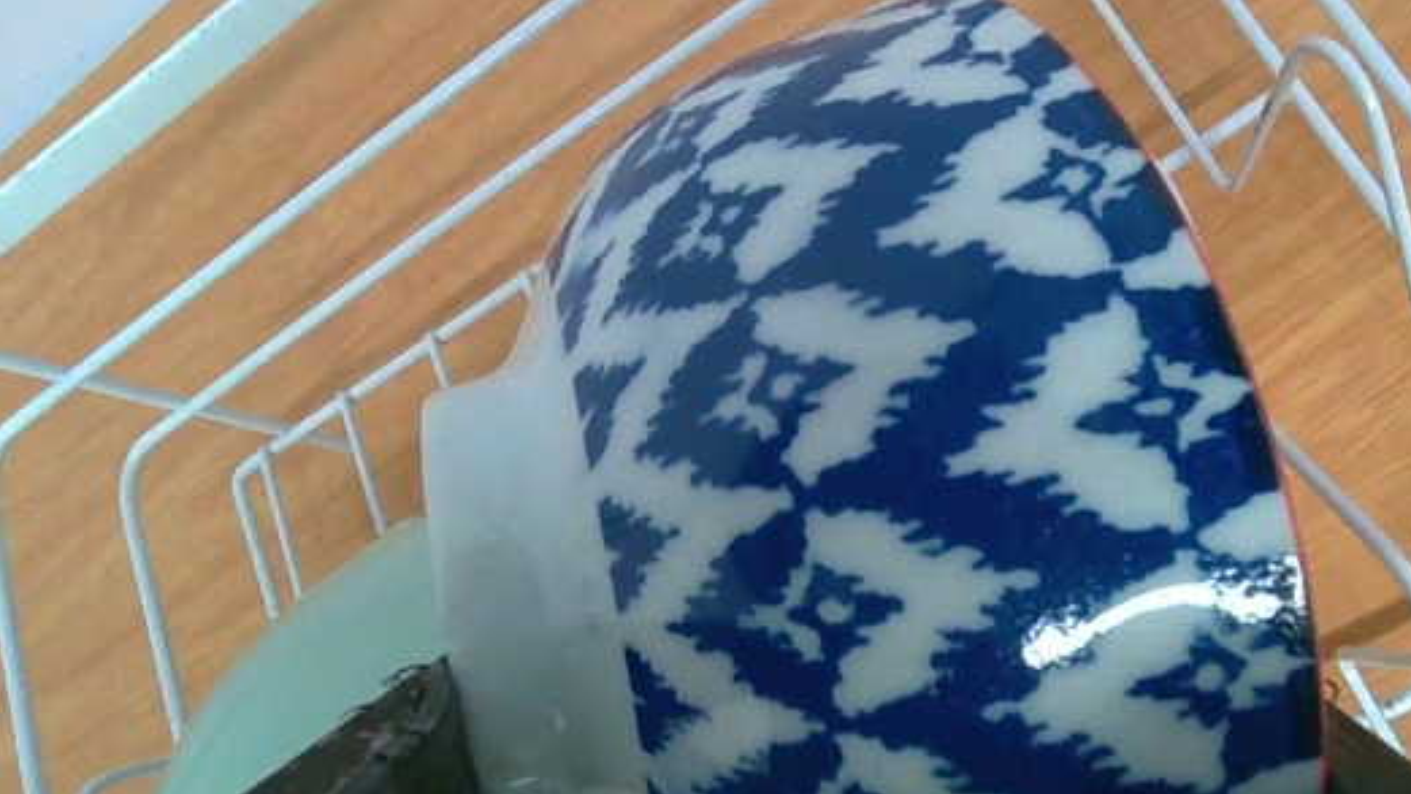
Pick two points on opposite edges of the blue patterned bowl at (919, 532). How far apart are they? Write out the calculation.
True span ≈ 6.7 cm
Edges: (452, 661), (1272, 456)
Span in pixels = √((1272 − 452)² + (661 − 456)²) = 845 px
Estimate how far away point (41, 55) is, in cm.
36.5
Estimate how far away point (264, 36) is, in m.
0.185
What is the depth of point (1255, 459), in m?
0.071
